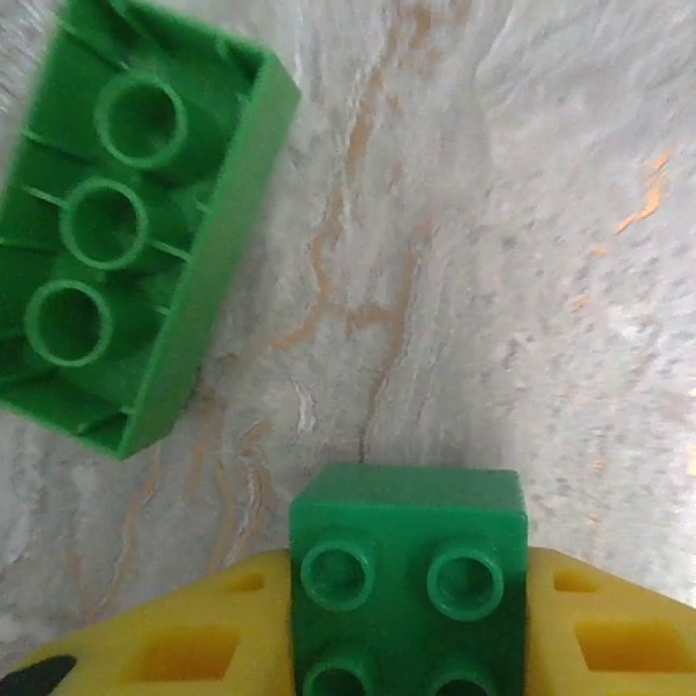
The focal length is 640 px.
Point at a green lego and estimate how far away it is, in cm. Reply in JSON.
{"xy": [156, 125], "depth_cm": 9.8}
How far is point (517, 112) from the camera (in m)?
0.109
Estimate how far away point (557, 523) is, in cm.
11.5
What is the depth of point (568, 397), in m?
0.113
